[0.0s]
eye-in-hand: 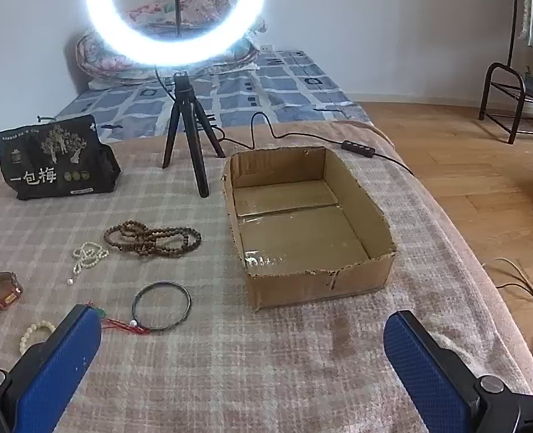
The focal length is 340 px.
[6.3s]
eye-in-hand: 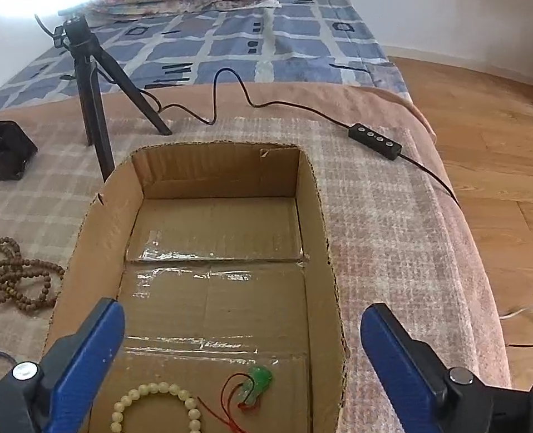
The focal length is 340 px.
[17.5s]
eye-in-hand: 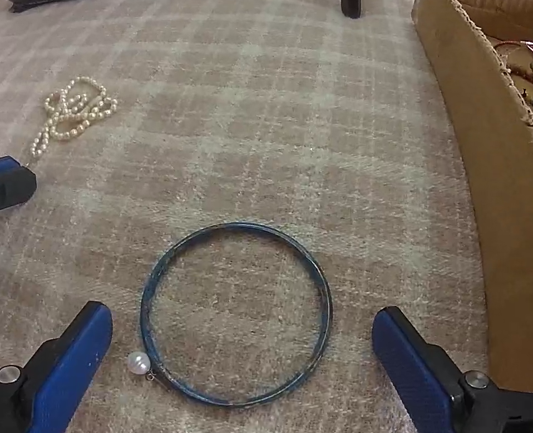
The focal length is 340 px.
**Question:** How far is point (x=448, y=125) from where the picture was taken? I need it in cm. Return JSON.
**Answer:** {"estimate_cm": 16}

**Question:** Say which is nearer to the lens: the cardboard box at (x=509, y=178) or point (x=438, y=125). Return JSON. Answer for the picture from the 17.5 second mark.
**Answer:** {"estimate": "cardboard box at (x=509, y=178)"}

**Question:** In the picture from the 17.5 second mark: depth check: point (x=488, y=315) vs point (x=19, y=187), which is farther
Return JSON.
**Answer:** {"estimate": "point (x=19, y=187)"}

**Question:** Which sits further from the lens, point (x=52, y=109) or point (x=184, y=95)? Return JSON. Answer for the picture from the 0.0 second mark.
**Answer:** {"estimate": "point (x=52, y=109)"}

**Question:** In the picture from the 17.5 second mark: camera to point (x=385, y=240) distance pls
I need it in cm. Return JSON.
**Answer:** {"estimate_cm": 13}

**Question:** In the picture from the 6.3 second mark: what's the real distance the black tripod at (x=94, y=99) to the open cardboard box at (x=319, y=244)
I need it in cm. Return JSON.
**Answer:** {"estimate_cm": 27}

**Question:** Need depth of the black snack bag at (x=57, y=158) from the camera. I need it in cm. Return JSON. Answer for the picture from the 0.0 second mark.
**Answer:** {"estimate_cm": 53}

